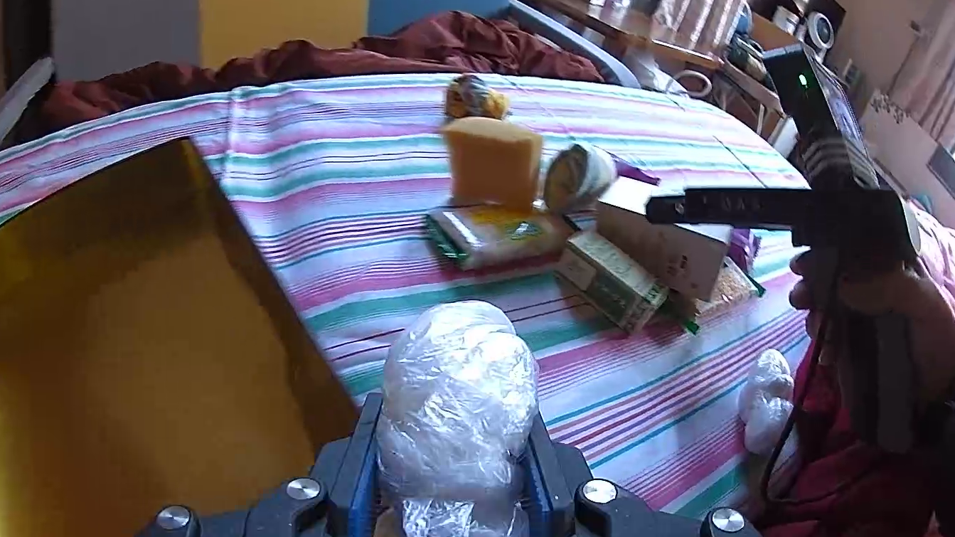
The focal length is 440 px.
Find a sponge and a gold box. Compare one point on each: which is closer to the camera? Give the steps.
Sponge: pixel (495, 158), depth ≈ 29.7 cm
Gold box: pixel (109, 360), depth ≈ 20.1 cm
Compare the depths: 20.1 < 29.7
Answer: gold box
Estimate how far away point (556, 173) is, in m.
0.309
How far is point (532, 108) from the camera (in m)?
0.492
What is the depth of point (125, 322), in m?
0.218
